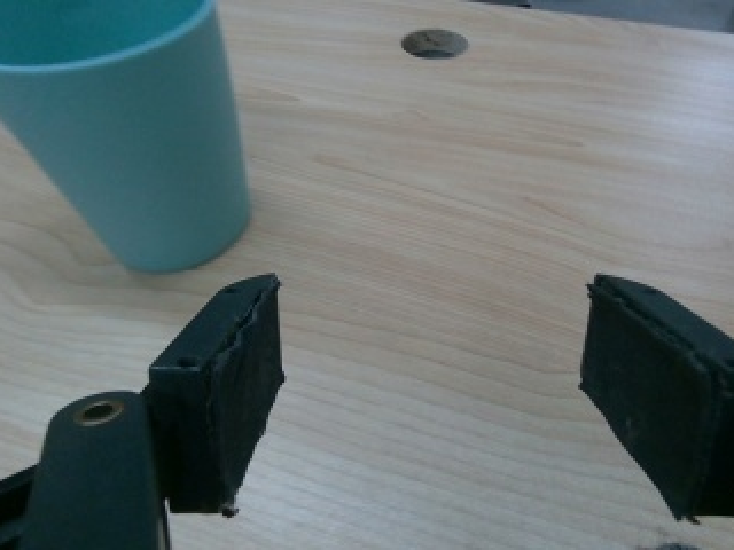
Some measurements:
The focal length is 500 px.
Point x=102, y=173 closer than point x=608, y=53?
1) Yes
2) No
Answer:
1)
What distance is point x=136, y=60 from the camera at?
1) 156 mm
2) 97 mm
3) 251 mm
4) 60 mm
Answer:
1)
I'd like to know the distance between point x=608, y=53 and point x=102, y=173.
1) 337 mm
2) 613 mm
3) 1112 mm
Answer:
1)
How far is point x=370, y=438 from me, looking through this camera?
1) 173 mm
2) 119 mm
Answer:
1)
